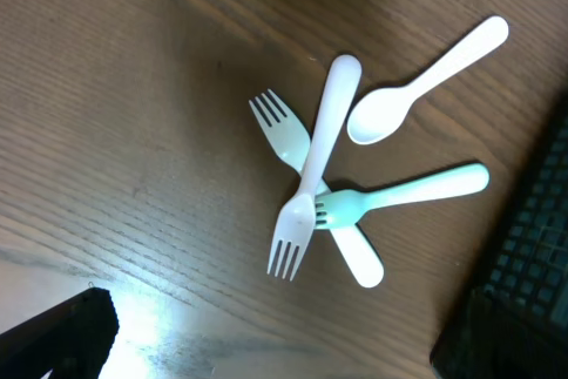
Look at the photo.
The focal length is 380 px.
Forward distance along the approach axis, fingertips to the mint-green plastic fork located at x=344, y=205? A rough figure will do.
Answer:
16 cm
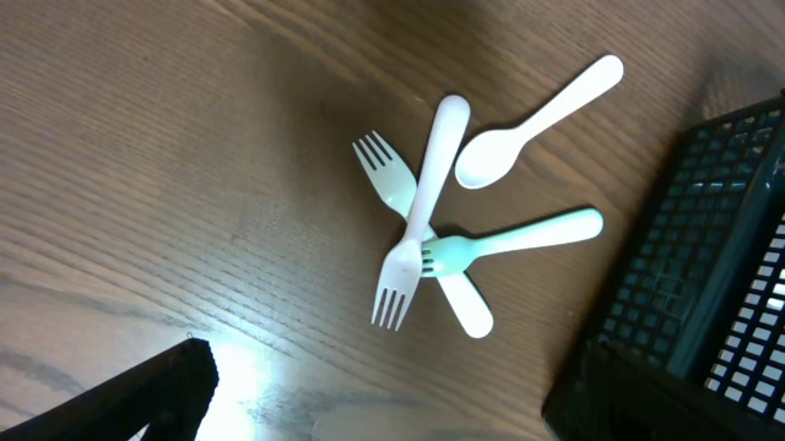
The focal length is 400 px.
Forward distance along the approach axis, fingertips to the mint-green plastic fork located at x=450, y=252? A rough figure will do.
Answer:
16 cm
